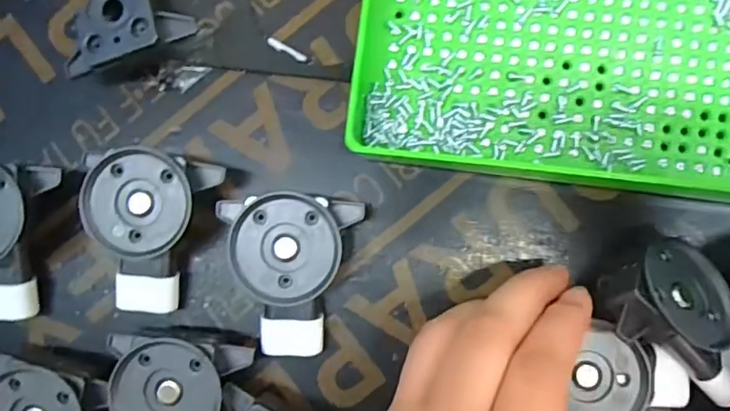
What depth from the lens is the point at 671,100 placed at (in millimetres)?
217

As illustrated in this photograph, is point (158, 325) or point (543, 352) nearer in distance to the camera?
point (543, 352)

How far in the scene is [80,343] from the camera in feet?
0.774

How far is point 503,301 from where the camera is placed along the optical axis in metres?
0.189

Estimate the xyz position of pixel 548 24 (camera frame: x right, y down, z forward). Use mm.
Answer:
(74, -73, 220)

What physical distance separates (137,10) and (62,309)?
132mm

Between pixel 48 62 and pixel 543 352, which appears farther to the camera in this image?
pixel 48 62

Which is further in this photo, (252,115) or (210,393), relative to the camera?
(252,115)

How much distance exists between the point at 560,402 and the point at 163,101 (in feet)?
0.646

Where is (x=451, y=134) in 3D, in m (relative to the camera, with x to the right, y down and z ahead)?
(0.035, -0.028, 0.218)

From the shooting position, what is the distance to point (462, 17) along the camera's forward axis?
0.222 meters

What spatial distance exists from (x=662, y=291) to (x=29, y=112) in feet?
0.884

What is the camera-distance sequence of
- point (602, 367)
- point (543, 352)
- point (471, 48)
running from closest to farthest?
point (543, 352)
point (602, 367)
point (471, 48)

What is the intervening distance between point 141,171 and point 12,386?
0.315ft

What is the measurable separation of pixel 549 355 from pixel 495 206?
0.074m

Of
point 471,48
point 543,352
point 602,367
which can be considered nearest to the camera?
point 543,352

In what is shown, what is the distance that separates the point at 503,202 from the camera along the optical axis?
231mm

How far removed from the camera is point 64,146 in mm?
242

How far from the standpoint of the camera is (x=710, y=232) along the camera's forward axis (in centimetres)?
22.6

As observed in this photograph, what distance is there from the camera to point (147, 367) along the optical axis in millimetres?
209

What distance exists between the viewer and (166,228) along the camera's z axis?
21.1cm

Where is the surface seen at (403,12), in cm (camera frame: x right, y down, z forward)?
(1.6, -8.0, 22.6)

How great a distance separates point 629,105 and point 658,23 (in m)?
0.035
